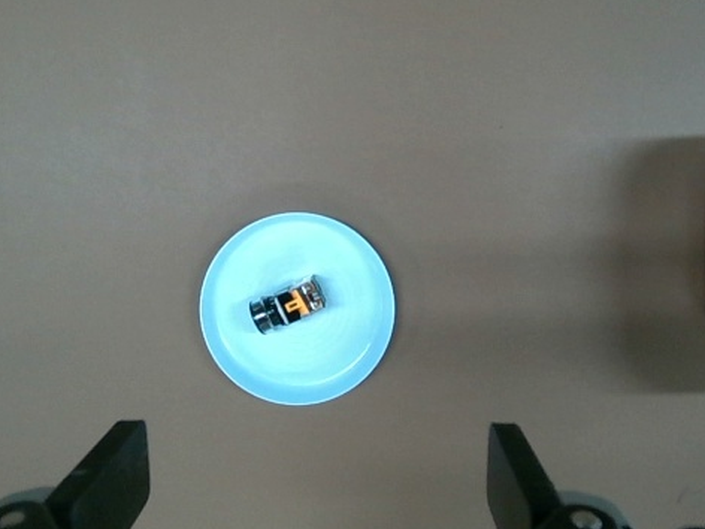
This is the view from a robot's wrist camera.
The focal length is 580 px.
If I'm looking through this camera, how far away is the orange switch near 289,305 (mm)? -> about 537 mm
How distant is the orange switch near 289,305 from the point at 426,45 (mm)? -> about 281 mm
How far would I have to move to get from the point at 109,280 to the point at 389,105 in a straight line (mm)? -> about 321 mm
